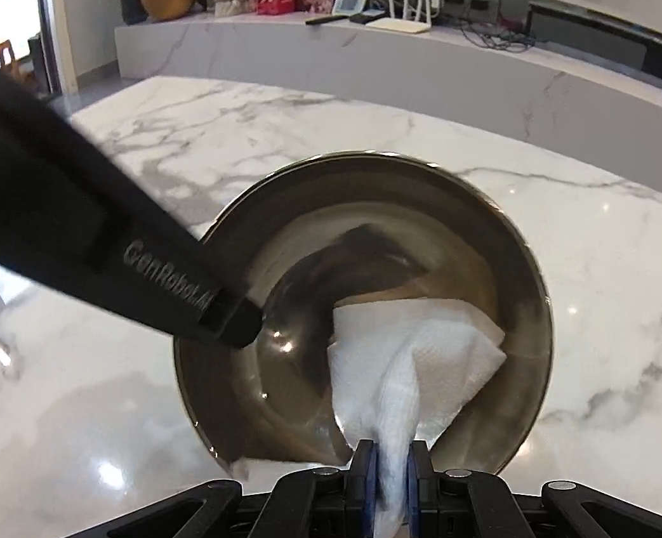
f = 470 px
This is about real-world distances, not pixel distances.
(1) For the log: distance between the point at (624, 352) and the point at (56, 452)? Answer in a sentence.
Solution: distance from the point at (624, 352) to the point at (56, 452) is roughly 31.4 cm
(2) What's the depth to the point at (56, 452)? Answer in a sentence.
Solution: Along the camera's viewing axis, the point at (56, 452) is 19.7 cm out.
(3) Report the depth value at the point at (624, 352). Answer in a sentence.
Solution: The estimated depth of the point at (624, 352) from the camera is 23.3 cm.
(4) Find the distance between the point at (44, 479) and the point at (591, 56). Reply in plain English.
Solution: Straight-line distance, the point at (44, 479) to the point at (591, 56): 167.3 cm.
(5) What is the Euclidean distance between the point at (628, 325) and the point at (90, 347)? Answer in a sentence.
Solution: The actual distance between the point at (628, 325) and the point at (90, 347) is close to 32.2 cm.
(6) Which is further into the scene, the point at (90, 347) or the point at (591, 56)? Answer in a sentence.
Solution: When the point at (90, 347) and the point at (591, 56) are compared by camera distance, the farther is the point at (591, 56).
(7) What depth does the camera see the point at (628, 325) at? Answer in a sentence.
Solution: The camera sees the point at (628, 325) at a depth of 24.9 cm.
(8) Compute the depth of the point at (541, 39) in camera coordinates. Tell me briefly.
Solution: The point at (541, 39) is at a depth of 135.2 cm.
